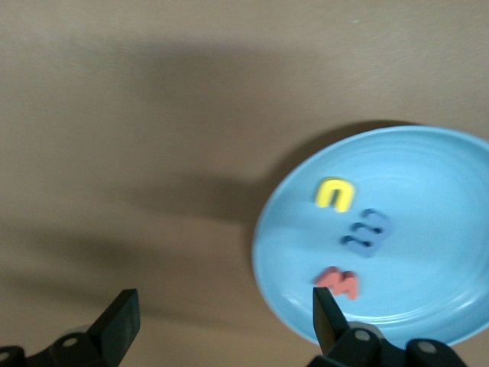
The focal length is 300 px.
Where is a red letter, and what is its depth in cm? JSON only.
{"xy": [339, 281], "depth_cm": 24.4}
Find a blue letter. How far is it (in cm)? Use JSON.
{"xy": [367, 232], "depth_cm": 22.4}
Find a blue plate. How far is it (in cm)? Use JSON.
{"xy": [428, 175], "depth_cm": 21.0}
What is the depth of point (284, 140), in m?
0.217
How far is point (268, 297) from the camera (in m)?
0.239
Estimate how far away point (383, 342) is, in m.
0.102
